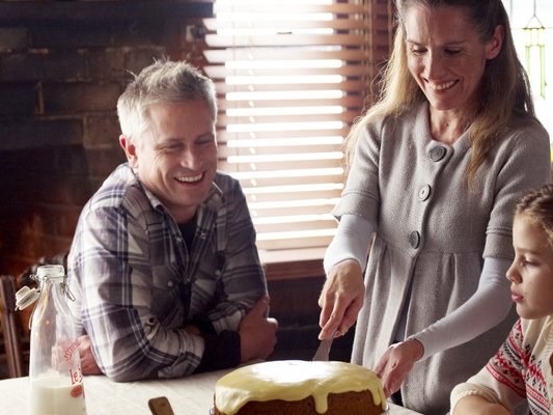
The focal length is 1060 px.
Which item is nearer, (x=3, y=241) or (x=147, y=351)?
(x=147, y=351)

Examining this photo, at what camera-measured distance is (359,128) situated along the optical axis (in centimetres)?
205

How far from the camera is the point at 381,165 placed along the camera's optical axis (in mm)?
2005

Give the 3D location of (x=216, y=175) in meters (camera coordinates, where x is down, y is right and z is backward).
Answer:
(-0.06, -0.12, -2.12)

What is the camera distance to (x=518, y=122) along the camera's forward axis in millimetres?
1860

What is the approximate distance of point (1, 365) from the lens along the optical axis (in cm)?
335

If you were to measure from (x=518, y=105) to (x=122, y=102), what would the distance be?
0.74 metres

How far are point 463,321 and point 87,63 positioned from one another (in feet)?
6.27

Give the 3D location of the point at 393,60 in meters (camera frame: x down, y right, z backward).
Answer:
(-0.29, 0.23, -2.07)

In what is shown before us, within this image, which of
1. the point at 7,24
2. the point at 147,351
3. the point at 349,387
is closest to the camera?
the point at 349,387

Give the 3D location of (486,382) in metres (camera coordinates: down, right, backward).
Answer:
(0.26, 0.31, -1.57)

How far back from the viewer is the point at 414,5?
6.09 feet

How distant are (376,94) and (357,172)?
155 cm

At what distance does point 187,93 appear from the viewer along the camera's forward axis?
1946mm

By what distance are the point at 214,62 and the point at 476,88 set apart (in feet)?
5.23

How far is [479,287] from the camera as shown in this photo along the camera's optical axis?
5.77 feet

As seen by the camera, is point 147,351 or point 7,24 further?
point 7,24

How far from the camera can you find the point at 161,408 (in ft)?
4.72

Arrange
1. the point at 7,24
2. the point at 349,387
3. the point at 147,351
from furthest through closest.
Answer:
the point at 7,24
the point at 147,351
the point at 349,387

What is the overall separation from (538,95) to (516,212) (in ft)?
5.94

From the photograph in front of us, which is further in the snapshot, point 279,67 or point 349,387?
point 279,67

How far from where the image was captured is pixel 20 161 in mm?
3539

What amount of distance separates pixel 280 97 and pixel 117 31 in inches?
22.3
